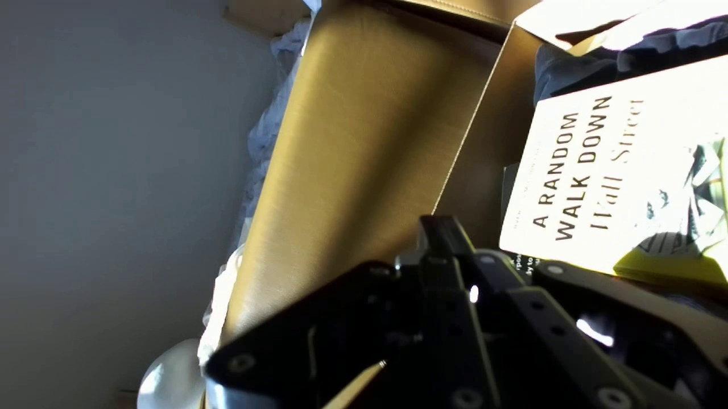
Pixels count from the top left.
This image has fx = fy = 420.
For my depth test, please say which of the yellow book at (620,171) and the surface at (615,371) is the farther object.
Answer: yellow book at (620,171)
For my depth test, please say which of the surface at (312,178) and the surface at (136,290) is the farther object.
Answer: surface at (136,290)
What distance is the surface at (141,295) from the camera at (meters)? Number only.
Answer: 2.02
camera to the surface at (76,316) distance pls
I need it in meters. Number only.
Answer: 1.94
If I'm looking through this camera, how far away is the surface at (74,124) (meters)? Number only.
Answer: 1.84
